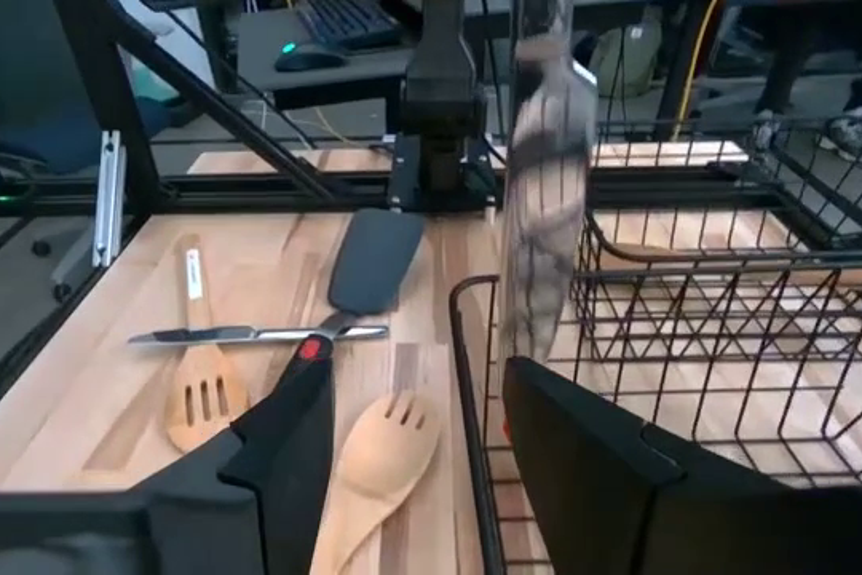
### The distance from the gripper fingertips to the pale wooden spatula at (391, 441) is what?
Around 256 millimetres to the pale wooden spatula at (391, 441).

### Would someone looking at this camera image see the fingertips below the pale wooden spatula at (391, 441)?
No.

